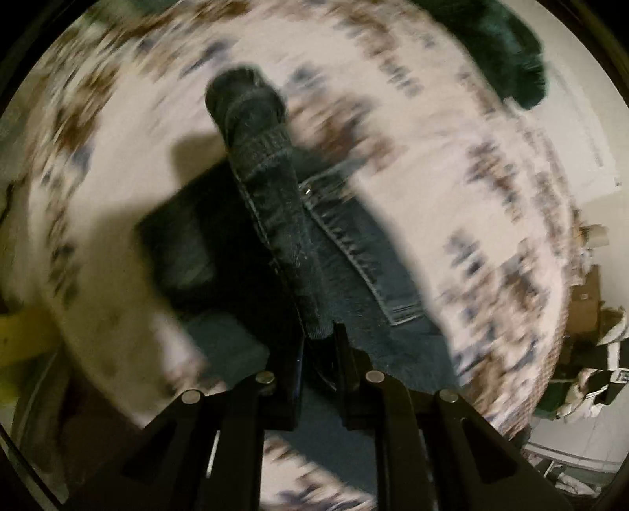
Let me know how far beyond the surface at 355,176 the patterned blanket at 472,165 sits along the viewing direction. (in meters) Leave out the unit.
0.072
Please report how much more distance separates the camera from the surface at 446,155 than from the surface at 126,336. (in meters) Leave out the unit.
0.126
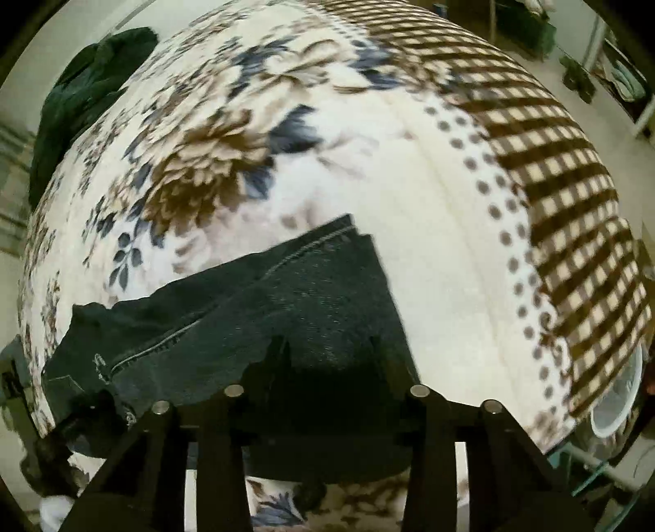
Let me know how far beyond the surface at 470,376 the surface at 161,273 sits along the viewing direction. (in meters) Leave out the unit.
0.063
Please report how much more distance separates the camera from the surface at 339,185 than from the surface at 488,326. (in meters) Leave out the unit.
0.037
